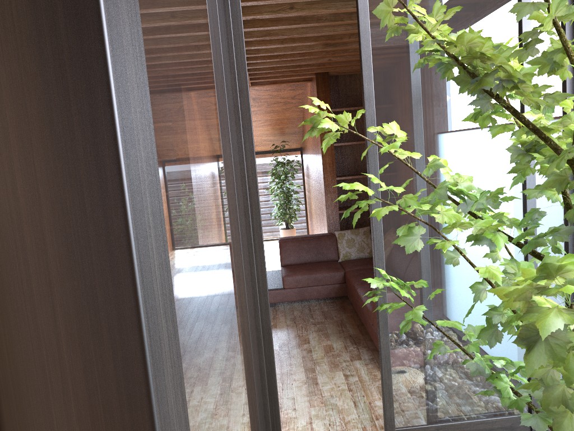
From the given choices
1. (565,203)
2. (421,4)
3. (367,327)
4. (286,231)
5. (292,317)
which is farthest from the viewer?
(286,231)

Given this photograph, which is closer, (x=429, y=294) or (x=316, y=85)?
(x=429, y=294)

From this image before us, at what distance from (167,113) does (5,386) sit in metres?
0.50

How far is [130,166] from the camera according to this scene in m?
0.19

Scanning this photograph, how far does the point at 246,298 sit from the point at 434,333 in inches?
40.7

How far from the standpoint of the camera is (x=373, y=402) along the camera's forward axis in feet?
9.52

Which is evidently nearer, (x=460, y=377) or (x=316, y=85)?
(x=460, y=377)

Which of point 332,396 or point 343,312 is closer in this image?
point 332,396

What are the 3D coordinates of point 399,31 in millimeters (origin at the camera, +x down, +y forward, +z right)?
(-626, 1665, 351)

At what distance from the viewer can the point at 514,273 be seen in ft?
4.31

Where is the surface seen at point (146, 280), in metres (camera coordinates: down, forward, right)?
(0.02, 0.20, -0.06)

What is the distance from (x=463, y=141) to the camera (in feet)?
7.42

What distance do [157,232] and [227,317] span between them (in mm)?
952

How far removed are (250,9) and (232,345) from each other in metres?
2.33

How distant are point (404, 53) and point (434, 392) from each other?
5.24 ft

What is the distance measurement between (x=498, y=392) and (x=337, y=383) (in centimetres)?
188

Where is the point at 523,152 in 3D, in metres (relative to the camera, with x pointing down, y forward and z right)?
(-0.21, 1.58, 0.72)

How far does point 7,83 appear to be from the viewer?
17cm

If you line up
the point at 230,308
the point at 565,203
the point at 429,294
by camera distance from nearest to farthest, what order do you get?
the point at 230,308 → the point at 565,203 → the point at 429,294

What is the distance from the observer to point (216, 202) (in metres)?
1.13

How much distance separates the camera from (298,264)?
5.25 meters

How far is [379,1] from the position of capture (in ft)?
7.10

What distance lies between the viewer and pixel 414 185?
2276mm
